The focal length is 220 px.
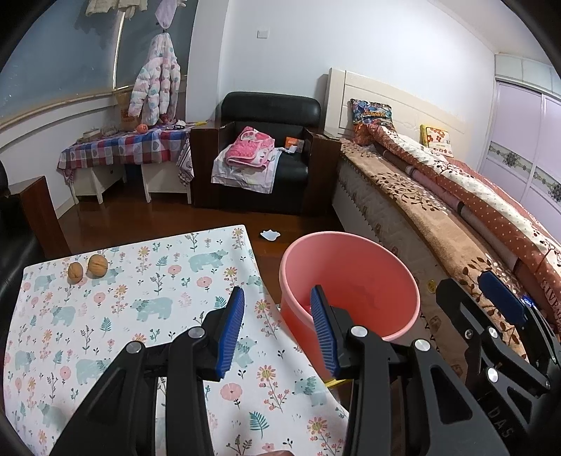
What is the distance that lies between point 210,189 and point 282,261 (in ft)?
3.774

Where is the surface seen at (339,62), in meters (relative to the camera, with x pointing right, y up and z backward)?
(0.529, 1.530, -1.375)

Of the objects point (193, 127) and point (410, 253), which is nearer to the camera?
point (410, 253)

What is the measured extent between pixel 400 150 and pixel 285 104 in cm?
96.9

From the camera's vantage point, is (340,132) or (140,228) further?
(340,132)

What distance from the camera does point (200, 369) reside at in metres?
0.062

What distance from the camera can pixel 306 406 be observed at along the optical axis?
0.174 m

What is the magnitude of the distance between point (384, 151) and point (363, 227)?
0.659 metres

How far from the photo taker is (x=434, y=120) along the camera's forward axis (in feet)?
4.920

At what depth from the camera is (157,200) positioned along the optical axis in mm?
1453

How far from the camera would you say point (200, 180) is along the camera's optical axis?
127.2cm

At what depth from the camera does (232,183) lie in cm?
123.0

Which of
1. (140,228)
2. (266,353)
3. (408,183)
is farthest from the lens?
(140,228)

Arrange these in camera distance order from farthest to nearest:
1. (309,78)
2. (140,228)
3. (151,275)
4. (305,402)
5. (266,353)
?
(309,78), (140,228), (151,275), (266,353), (305,402)

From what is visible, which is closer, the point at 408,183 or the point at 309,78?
the point at 408,183

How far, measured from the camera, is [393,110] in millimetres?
1483

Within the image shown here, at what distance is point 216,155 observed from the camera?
118.6 centimetres

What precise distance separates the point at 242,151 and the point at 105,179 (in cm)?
129.6

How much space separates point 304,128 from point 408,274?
4.800 feet

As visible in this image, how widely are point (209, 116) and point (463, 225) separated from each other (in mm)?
1899

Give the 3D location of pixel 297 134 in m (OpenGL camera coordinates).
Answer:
(0.143, 0.790, -1.511)

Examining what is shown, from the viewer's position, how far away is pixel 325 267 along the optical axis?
410 mm

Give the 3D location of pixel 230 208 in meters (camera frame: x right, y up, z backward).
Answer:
(-0.314, 0.195, -1.387)
